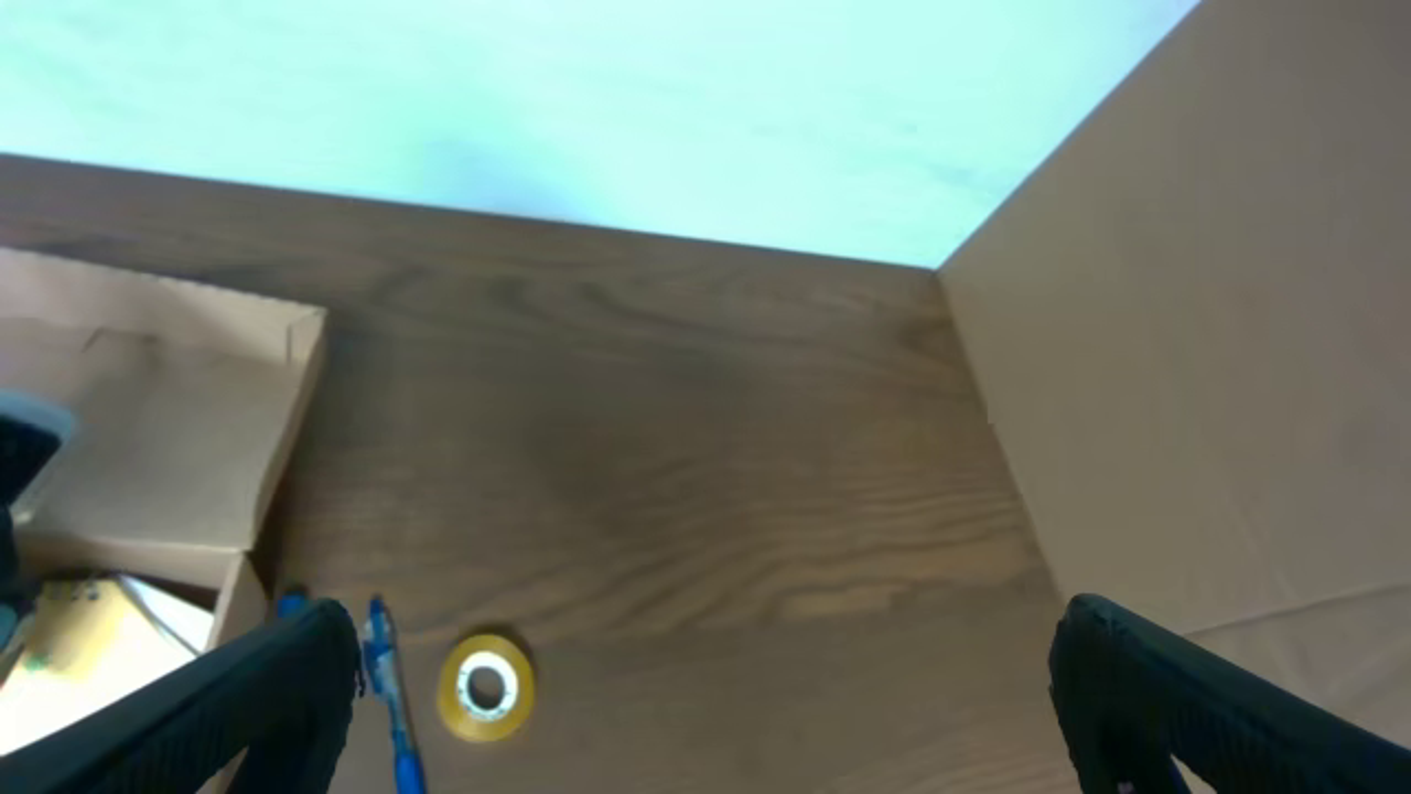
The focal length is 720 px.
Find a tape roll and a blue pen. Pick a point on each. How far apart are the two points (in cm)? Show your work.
Tape roll: pixel (477, 720), depth ~ 40.2 cm
Blue pen: pixel (380, 647), depth ~ 41.2 cm
Gap across the image ~ 7.0 cm
Depth gap = 41.2 - 40.2 = 1.0 cm
Straight-line distance = sqrt(gap across the image**2 + depth gap**2) = sqrt(7.0**2 + 1.0**2) = 7.1 cm
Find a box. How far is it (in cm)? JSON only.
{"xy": [159, 367], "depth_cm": 43.7}
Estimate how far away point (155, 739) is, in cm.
6.2
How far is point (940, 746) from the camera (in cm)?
51.0
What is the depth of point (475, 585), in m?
0.45
